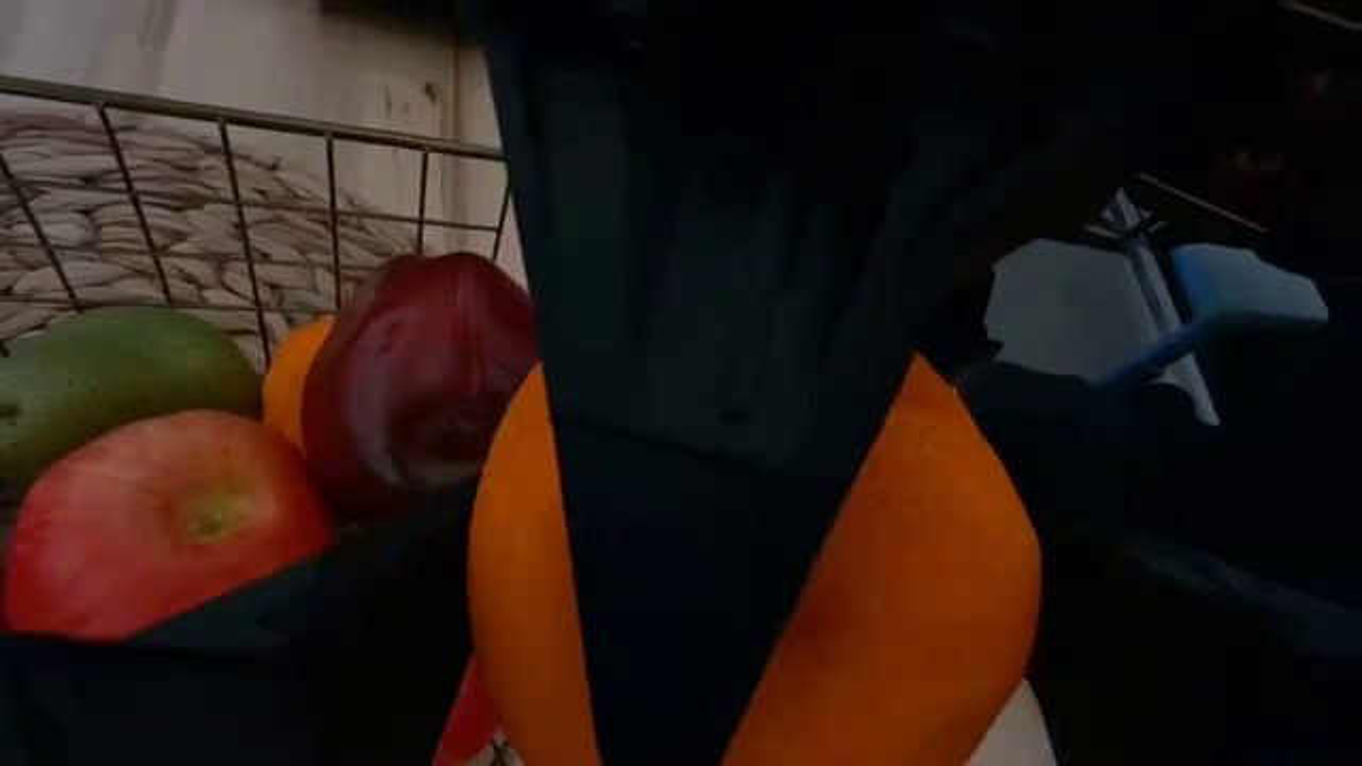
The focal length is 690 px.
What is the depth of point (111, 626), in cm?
16.3
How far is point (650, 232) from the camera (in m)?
0.061
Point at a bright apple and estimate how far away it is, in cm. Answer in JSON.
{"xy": [147, 511], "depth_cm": 17.3}
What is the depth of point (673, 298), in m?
0.061
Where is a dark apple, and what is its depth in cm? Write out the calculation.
Location: (416, 384)
Edges: (342, 520), (479, 256)
Size in pixels = √((479 - 342)² + (520 - 256)²) = 297 px
Actual size ≈ 9.1 cm
Distance from the camera = focal length · actual size / size in pixels = 690 · 9.1 / 297 = 21.1 cm
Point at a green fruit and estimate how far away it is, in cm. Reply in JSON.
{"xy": [107, 384], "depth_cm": 20.1}
